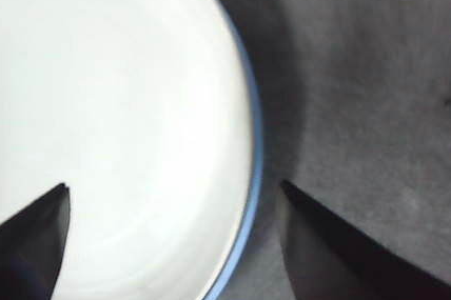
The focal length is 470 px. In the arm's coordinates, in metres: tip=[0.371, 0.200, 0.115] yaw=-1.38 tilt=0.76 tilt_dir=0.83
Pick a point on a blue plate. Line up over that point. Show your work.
Blue plate: at (252, 150)
Spot straight below the gripper: (245, 196)
Error right in the picture ≈ 0.004 m
Error up in the picture ≈ 0.016 m
Picture right, in the arm's axes = (cos(yaw), sin(yaw)) = (cos(-1.38), sin(-1.38)) = (0.190, -0.982)
Picture up, in the arm's axes = (-sin(yaw), cos(yaw)) = (0.982, 0.190)
Move = error right × picture right + error up × picture up = 0.004 × (0.190, -0.982) + 0.016 × (0.982, 0.190) = (0.016, -0.001) m
New position = tip + move = (0.371, 0.200) + (0.016, -0.001) = (0.387, 0.199) m
Length of the move = √(0.016² + (-0.001)²) = 0.016 m
Lined up before the move (within 0.02 m)? 0.016 < 0.02, so yes
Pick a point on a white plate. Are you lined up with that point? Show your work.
White plate: at (47, 106)
Spot straight below the gripper: (245, 196)
Error right in the picture ≈ -0.105 m
Error up in the picture ≈ 0.041 m
Picture right, in the arm's axes = (cos(yaw), sin(yaw)) = (cos(-1.38), sin(-1.38)) = (0.190, -0.982)
Picture up, in the arm's axes = (-sin(yaw), cos(yaw)) = (0.982, 0.190)
Move = error right × picture right + error up × picture up = -0.105 × (0.190, -0.982) + 0.041 × (0.982, 0.190) = (0.020, 0.111) m
New position = tip + move = (0.371, 0.200) + (0.020, 0.111) = (0.391, 0.311) m
Length of the move = √(0.020² + 0.111²) = 0.113 m
Lined up (within 0.02 m)? 0.113 ≥ 0.02, so no
